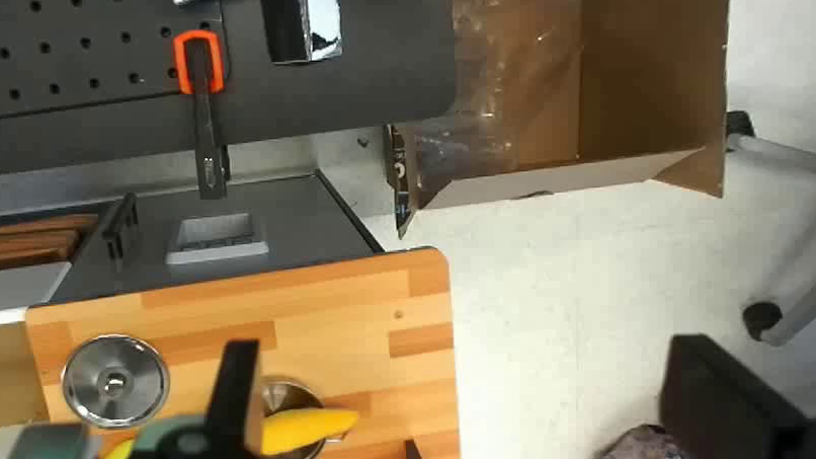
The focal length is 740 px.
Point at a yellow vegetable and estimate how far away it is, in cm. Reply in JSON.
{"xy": [303, 426], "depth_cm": 69.1}
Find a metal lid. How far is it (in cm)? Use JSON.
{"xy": [113, 373], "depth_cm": 69.5}
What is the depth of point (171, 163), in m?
1.218
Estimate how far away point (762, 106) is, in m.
1.312
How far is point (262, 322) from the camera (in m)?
0.709
